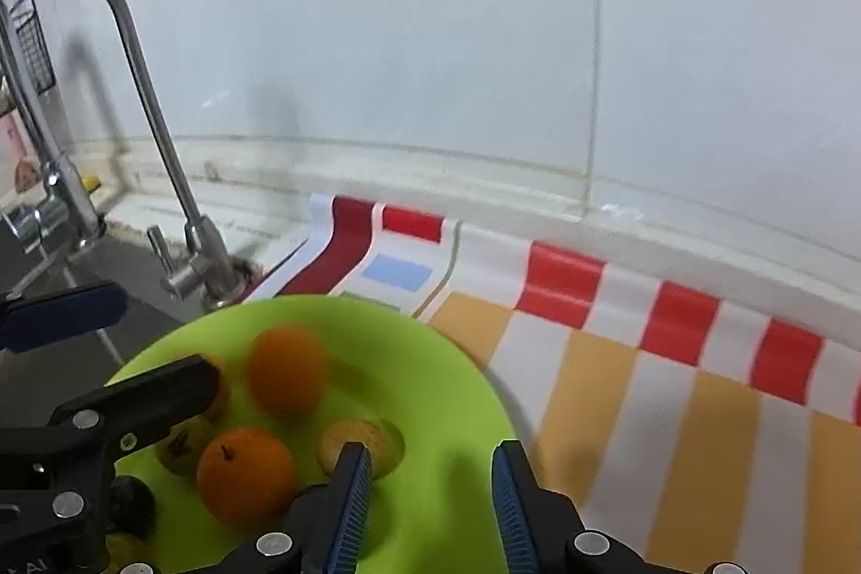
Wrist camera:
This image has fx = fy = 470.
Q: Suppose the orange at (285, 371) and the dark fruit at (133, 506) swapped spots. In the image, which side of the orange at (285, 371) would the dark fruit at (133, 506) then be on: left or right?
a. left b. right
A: b
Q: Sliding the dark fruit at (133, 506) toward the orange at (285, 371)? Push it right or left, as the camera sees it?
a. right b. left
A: a
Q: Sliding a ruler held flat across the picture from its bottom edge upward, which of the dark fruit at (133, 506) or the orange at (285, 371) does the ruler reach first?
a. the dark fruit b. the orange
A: a
